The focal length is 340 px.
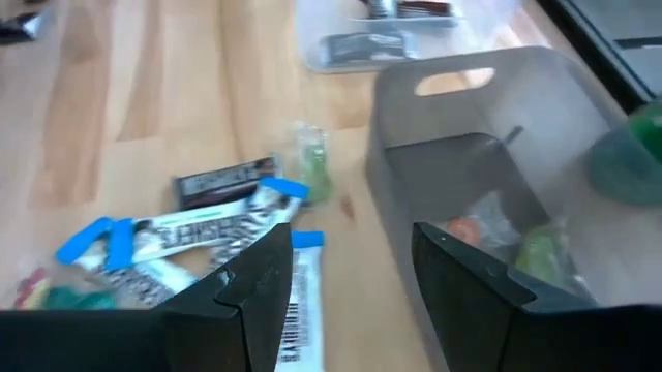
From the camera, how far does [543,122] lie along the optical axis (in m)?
0.248

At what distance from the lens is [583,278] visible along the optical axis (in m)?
0.222

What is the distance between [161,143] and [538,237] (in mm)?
276

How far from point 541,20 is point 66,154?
1.535 feet

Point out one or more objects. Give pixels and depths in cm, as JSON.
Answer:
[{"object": "grey basket", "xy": [497, 155], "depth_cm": 27.0}]

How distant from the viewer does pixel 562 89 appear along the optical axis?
225mm

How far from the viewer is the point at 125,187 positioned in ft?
0.776

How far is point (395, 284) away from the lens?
0.717 feet

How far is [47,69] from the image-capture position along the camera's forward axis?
28.2cm

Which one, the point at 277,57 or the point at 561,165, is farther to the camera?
the point at 277,57

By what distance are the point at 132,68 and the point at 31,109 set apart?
81mm

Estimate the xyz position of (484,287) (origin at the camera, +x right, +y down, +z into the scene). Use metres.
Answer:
(0.032, 0.021, 0.069)

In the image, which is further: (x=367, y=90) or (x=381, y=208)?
(x=367, y=90)

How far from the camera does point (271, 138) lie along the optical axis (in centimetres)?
26.5

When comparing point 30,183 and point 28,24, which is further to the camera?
point 28,24

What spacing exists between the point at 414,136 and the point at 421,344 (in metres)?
0.147

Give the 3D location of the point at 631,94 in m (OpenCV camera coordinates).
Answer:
(0.273, -0.080, 0.300)

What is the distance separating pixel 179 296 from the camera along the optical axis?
61 mm
